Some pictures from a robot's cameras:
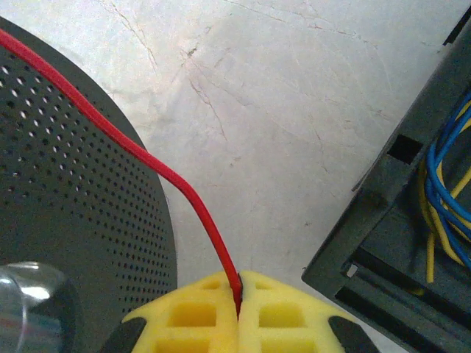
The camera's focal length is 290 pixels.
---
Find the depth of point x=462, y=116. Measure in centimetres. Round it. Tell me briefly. Somewhere near 12 cm.
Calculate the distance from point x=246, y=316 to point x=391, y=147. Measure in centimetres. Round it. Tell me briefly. That's roughly 6 cm.
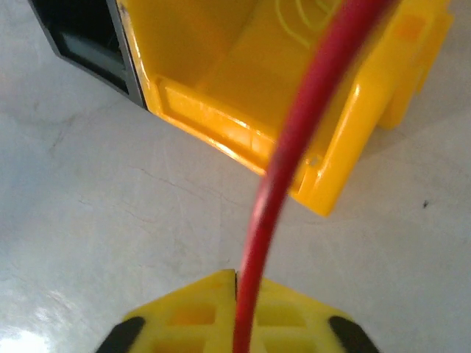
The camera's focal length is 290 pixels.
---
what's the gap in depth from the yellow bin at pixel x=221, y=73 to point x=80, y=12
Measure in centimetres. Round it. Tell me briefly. 3 cm, approximately.
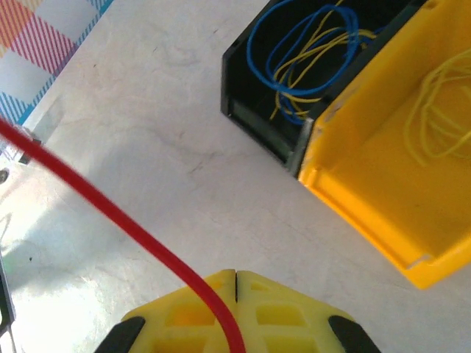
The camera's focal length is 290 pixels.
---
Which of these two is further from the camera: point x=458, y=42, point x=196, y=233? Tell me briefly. Point x=196, y=233 is the more distant one.
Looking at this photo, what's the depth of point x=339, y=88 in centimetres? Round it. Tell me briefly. About 21 cm.
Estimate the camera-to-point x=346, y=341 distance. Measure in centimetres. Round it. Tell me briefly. 6 cm, roughly.
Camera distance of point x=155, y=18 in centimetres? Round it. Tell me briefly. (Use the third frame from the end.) Somewhere near 21 cm.
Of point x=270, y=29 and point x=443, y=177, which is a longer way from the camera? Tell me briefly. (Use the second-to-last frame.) The farther one is point x=270, y=29.
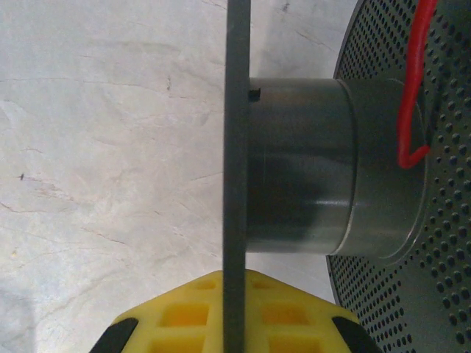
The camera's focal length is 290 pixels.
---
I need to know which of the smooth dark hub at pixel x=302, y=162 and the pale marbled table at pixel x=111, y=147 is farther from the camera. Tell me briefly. The pale marbled table.
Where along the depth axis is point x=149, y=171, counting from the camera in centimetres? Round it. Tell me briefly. 24 cm from the camera.
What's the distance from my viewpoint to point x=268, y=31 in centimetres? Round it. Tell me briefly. 24 cm or so.
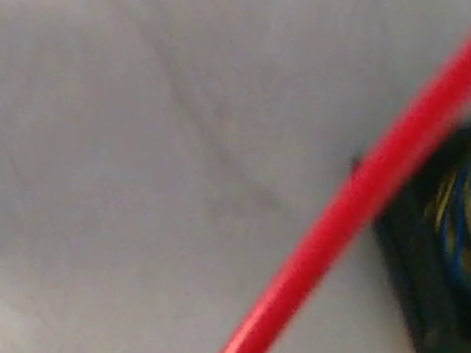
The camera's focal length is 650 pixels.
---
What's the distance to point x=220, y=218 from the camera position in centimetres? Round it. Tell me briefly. The camera is 39 cm from point x=220, y=218.
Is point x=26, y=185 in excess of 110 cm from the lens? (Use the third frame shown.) No.
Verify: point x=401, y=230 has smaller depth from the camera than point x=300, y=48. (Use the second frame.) Yes.
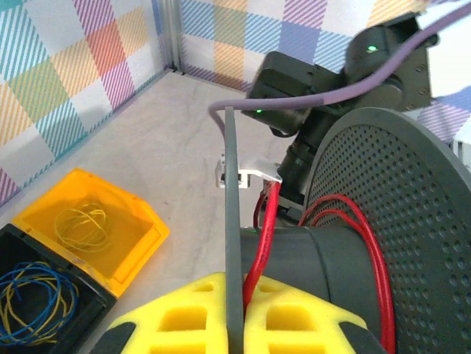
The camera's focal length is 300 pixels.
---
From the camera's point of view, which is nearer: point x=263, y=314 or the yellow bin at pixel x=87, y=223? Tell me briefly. Point x=263, y=314 sits closer.
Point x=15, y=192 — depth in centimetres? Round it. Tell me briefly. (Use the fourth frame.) Roughly 25 cm from the viewpoint.
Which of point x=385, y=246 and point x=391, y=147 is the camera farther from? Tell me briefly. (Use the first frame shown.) Point x=385, y=246 is the farther one.
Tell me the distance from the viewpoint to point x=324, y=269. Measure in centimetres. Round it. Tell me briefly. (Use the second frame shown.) Depth: 15 cm.
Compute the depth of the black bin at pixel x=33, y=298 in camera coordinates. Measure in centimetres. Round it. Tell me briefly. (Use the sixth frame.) Around 41 cm.
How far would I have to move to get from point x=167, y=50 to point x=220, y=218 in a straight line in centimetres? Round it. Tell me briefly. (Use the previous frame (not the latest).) ~11 cm
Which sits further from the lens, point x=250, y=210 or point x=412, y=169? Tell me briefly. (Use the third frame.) Point x=250, y=210, by depth.
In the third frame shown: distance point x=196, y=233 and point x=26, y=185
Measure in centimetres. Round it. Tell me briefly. My estimate is 40 cm.
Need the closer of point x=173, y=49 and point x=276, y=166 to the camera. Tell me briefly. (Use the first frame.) Point x=276, y=166 sits closer.
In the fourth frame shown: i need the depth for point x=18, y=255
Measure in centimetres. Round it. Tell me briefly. I'd say 25 cm.
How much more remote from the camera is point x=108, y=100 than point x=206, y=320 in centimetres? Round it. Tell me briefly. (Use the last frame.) That's about 62 cm.
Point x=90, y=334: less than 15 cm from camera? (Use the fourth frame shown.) No.
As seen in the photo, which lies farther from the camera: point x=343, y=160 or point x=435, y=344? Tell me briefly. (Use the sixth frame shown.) Looks like point x=343, y=160.
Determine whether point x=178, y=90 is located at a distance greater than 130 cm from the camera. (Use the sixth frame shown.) No.
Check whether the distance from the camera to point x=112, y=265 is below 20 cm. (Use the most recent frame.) No.
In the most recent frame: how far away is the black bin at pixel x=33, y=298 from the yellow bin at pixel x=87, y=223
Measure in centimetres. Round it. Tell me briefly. My estimate is 12 cm.
